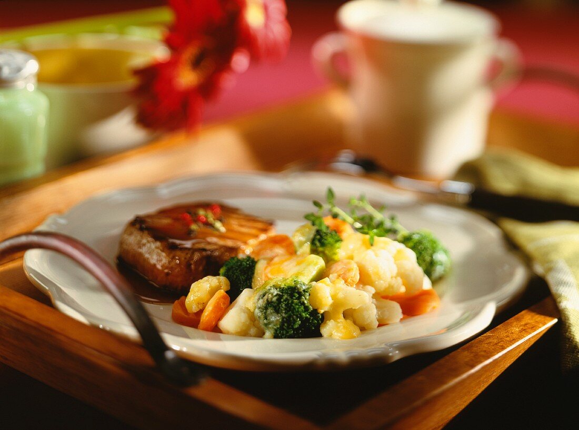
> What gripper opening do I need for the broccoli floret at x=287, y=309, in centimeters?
Around 3.6 centimeters.
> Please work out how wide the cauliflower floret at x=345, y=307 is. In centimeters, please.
Around 3.0 centimeters.
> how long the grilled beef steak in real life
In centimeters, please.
Around 8.6 centimeters.
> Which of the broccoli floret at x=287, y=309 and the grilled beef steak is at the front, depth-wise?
The broccoli floret.
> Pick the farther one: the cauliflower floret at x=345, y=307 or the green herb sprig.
The green herb sprig.
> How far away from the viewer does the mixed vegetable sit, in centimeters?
Around 49.3 centimeters.
